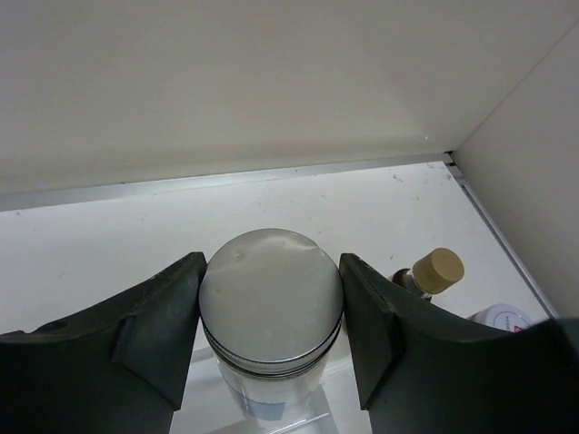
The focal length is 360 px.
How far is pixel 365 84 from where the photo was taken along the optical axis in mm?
419

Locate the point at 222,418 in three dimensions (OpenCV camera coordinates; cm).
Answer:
(-5.8, 17.3, 29.8)

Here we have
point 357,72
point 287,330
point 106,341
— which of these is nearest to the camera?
point 106,341

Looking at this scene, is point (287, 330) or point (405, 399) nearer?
point (405, 399)

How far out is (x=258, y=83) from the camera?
0.364m

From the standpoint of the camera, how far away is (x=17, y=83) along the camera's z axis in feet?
0.921

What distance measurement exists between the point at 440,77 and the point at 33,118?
45.4 cm

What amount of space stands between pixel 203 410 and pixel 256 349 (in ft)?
0.699

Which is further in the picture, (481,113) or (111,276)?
(481,113)

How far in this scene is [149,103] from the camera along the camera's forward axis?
1.113 feet

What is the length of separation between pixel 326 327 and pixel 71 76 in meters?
0.296

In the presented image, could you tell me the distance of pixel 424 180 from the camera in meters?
0.546

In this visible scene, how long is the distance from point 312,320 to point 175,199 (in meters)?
0.308

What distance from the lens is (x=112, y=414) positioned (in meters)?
0.073

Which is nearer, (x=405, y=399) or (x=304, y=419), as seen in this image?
(x=405, y=399)

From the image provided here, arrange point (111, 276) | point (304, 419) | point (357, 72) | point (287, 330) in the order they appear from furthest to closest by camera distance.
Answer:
1. point (357, 72)
2. point (111, 276)
3. point (304, 419)
4. point (287, 330)

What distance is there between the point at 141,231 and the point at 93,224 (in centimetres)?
4.8

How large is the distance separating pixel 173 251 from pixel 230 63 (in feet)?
0.645

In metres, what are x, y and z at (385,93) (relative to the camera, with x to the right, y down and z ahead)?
(0.120, -0.155, 0.444)

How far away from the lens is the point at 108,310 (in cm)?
8.5

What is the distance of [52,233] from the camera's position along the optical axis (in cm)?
34.6

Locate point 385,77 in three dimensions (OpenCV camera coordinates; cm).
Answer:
(11.3, -16.4, 42.0)

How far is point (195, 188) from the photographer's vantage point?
42.4 centimetres
